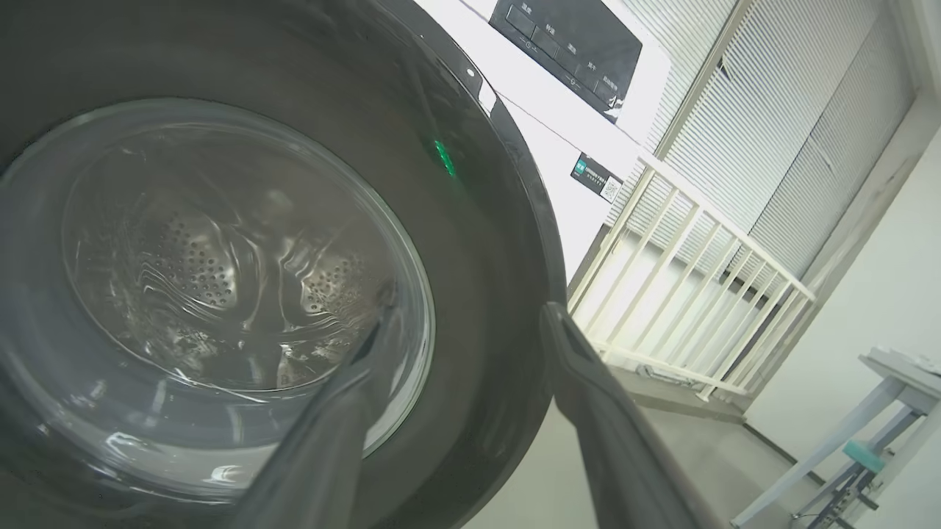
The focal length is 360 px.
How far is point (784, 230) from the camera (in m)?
2.010
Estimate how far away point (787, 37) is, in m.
1.529
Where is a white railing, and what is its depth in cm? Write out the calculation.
Location: (687, 302)
Edges: (630, 361), (731, 221)
Size in the image = sqrt((731 - 630)^2 + (361 - 221)^2) = 173 px
Actual size ≈ 86.9 cm
Depth = focal length * actual size / size in the image = 360 * 86.9 / 173 = 180.8 cm
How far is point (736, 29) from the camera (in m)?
1.429
